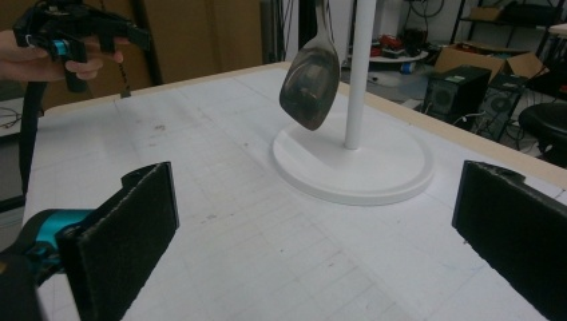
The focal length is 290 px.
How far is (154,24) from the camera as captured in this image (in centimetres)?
182.9

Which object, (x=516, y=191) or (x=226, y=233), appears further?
(x=226, y=233)

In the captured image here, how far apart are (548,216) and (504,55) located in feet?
9.95

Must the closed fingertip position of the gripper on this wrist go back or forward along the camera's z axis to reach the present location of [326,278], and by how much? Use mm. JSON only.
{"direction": "forward", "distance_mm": 121}

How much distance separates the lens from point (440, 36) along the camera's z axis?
3.45 m

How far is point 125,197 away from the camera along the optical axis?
6.9 cm

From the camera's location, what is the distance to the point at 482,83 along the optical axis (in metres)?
1.76

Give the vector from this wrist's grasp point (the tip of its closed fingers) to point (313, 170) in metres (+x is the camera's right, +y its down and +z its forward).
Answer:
(0.026, 0.006, 0.229)

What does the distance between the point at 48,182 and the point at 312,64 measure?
13.68 inches

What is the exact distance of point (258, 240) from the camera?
269 millimetres

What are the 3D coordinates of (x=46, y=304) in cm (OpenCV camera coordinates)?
(-18.1, 11.0, 22.1)

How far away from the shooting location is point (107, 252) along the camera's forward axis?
0.06 meters

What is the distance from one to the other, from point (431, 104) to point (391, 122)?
151.9 cm

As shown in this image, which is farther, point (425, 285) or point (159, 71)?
point (159, 71)

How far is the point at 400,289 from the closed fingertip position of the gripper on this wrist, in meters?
0.17

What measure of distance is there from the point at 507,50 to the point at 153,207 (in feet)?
11.37

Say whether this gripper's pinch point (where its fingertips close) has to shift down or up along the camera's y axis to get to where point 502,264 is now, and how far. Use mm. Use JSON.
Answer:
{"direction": "down", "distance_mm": 19}

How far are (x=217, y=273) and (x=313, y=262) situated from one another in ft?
0.27

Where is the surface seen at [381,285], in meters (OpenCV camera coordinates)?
(0.077, 0.099, 0.227)

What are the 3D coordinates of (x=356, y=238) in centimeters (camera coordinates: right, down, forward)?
(6.7, 7.2, 26.7)

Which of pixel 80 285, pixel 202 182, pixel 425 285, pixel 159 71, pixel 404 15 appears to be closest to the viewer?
pixel 80 285

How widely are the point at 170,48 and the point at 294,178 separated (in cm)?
196.6

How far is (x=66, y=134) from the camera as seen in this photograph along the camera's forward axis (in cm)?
46.9

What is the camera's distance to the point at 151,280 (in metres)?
0.24

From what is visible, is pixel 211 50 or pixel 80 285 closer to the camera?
pixel 80 285

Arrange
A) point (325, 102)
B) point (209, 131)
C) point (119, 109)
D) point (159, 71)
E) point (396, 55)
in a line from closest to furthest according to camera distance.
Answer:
point (325, 102), point (209, 131), point (119, 109), point (159, 71), point (396, 55)

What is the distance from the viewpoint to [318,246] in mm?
261
